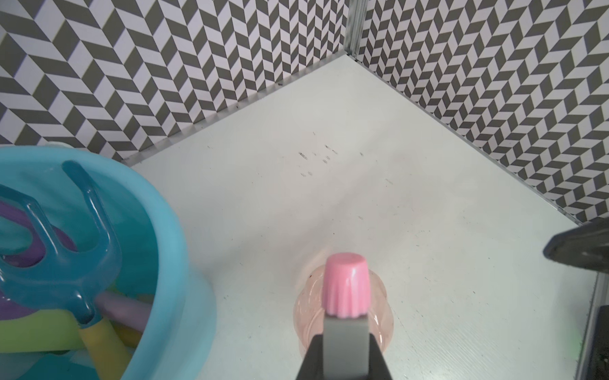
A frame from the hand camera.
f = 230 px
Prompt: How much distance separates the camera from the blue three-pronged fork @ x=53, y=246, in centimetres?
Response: 18.6 centimetres.

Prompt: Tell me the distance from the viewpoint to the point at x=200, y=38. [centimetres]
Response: 40.7 centimetres.

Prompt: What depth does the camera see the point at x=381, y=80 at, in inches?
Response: 24.1 inches.

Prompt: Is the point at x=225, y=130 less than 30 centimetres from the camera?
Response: No.

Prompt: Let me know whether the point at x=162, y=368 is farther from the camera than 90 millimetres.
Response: Yes.

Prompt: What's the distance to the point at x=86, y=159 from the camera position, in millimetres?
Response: 183 millimetres.

